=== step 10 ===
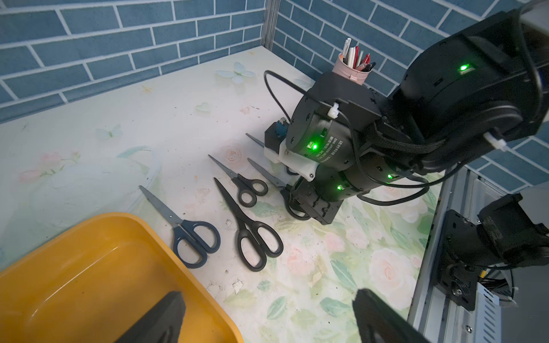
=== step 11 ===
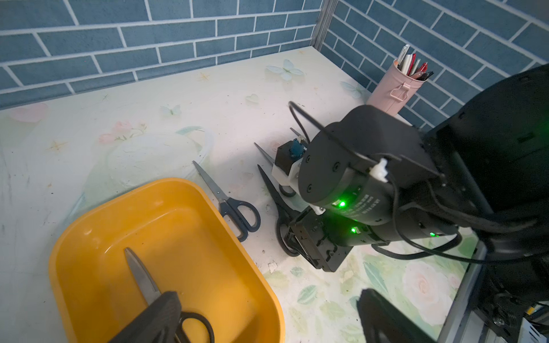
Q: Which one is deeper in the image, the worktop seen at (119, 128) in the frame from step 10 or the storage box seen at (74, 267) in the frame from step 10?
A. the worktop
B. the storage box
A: A
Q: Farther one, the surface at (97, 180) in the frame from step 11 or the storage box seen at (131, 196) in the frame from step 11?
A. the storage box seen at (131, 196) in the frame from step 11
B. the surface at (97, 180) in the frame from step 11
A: B
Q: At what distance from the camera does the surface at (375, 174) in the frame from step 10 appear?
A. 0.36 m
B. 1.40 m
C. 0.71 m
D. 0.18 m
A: D
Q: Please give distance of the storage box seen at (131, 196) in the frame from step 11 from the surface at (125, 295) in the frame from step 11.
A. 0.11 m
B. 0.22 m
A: A
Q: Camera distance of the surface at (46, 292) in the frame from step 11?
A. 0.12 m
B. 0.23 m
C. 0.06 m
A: B
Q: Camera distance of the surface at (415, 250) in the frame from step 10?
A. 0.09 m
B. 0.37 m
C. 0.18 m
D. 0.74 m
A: B
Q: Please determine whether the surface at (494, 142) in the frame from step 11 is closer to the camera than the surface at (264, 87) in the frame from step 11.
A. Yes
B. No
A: A
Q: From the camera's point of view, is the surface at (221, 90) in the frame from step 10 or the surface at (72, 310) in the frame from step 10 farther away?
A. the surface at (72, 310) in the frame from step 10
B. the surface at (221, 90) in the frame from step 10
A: B
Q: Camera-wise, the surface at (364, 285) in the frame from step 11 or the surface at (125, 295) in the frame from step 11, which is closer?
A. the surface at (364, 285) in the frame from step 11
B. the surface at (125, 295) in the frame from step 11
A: B
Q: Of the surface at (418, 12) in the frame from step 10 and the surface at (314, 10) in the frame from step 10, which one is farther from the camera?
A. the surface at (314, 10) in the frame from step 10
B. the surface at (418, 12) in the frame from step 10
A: A
